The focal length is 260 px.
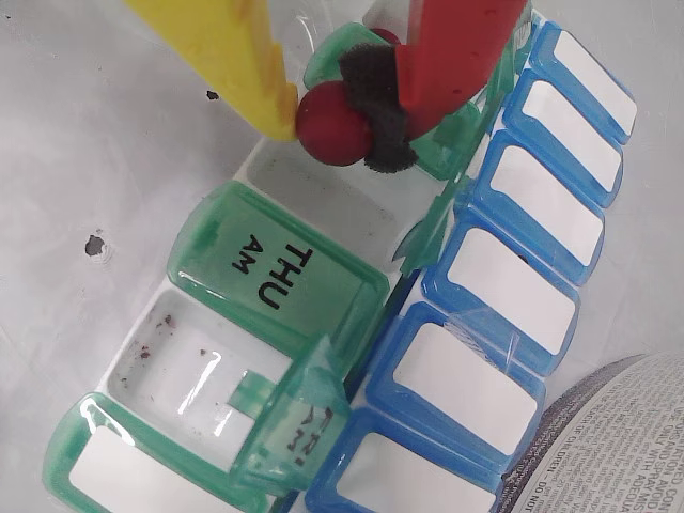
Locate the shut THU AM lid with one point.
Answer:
(273, 273)

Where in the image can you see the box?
(322,204)

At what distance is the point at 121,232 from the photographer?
126 millimetres

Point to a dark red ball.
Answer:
(332,127)
